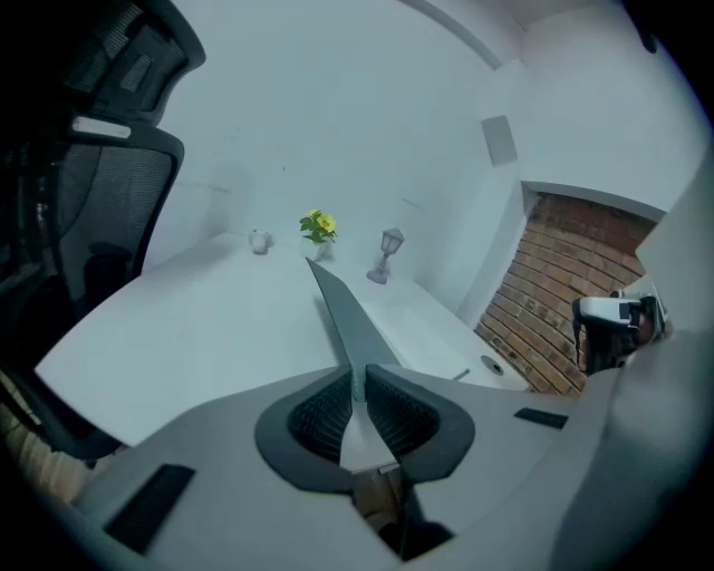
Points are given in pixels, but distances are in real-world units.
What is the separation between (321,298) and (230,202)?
47.1 centimetres

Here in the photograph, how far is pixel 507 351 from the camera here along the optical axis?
587 mm

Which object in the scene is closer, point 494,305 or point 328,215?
point 328,215

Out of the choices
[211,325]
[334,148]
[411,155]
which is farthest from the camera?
[411,155]

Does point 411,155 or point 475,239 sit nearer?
point 411,155

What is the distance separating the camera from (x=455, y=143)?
0.532 m

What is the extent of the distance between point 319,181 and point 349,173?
105 mm

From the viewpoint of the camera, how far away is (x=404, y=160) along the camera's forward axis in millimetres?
529

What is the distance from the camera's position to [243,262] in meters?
0.353

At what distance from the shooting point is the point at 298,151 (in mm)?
440

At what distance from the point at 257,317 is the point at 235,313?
0.103 feet

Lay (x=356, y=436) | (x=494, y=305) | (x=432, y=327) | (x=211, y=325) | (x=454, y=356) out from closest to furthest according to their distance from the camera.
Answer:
1. (x=356, y=436)
2. (x=211, y=325)
3. (x=454, y=356)
4. (x=432, y=327)
5. (x=494, y=305)

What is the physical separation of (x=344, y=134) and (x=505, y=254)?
85.8 cm

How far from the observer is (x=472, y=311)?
745 millimetres

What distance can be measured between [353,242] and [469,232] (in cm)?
57.1

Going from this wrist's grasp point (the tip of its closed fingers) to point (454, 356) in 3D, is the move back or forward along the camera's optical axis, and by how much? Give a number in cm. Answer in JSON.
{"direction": "forward", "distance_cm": 16.5}

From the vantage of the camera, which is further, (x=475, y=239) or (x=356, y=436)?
(x=475, y=239)

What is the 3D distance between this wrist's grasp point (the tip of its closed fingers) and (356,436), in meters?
0.090

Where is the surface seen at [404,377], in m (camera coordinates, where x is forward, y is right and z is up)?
(0.085, 0.026, -0.052)

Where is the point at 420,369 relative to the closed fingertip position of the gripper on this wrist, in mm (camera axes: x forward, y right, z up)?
(109, 81, -71)

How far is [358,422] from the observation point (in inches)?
5.42

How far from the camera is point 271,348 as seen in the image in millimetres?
186

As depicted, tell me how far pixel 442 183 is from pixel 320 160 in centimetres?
48.9

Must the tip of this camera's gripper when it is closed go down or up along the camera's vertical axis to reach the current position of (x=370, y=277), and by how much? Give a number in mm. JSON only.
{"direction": "up", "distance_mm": 73}

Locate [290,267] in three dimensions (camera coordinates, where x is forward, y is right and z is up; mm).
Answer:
(425, -177, 42)

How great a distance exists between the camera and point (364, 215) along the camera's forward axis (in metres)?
0.587

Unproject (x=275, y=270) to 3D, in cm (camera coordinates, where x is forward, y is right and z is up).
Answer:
(37.5, -19.7, 3.0)
